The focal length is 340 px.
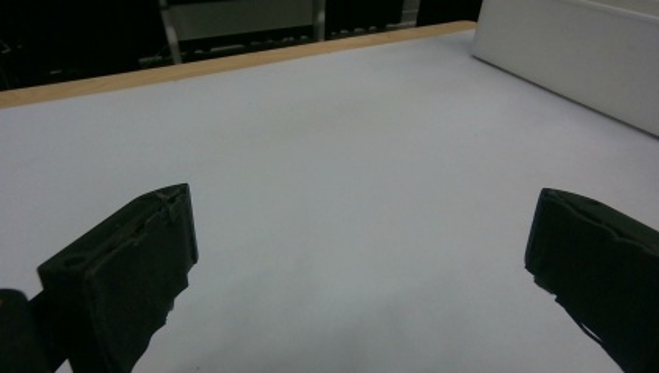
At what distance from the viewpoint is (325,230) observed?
0.217 meters

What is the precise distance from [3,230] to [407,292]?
0.798ft

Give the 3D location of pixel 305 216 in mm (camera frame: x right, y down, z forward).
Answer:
(-16, 20, 224)

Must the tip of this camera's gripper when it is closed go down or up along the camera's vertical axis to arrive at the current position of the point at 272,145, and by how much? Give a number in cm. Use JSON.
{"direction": "up", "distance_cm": 4.3}

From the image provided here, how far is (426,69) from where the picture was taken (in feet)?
1.399

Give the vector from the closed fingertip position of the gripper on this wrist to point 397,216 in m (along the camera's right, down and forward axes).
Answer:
(0.036, 0.013, 0.115)

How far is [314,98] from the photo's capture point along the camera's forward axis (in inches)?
13.88

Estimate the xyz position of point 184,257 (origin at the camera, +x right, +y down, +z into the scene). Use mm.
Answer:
(-36, 17, 84)

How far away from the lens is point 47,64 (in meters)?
1.566

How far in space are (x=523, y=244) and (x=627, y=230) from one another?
0.538 ft

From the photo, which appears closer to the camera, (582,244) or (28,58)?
(582,244)

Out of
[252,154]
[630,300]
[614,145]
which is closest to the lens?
[630,300]

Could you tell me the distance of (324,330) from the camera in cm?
16.7

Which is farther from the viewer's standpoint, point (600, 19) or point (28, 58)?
point (28, 58)

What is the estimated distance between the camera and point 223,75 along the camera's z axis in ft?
1.271

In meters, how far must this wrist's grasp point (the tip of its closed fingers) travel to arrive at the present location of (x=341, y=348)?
0.084

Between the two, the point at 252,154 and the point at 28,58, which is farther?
the point at 28,58

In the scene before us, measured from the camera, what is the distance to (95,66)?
59.98 inches

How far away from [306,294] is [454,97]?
0.288 metres

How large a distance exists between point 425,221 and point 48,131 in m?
0.317

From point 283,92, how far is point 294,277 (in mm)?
230

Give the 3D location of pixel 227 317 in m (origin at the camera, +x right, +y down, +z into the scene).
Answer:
(-0.051, 0.066, 0.169)

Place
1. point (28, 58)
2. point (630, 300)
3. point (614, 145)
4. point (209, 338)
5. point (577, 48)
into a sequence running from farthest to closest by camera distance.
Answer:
point (28, 58), point (577, 48), point (614, 145), point (209, 338), point (630, 300)

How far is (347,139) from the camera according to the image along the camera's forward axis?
29.8cm

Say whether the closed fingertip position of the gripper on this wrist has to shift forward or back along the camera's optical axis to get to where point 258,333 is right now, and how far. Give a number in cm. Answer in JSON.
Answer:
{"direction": "forward", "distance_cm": 5.0}

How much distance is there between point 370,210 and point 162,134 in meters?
0.192

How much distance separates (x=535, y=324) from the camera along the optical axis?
0.174 m
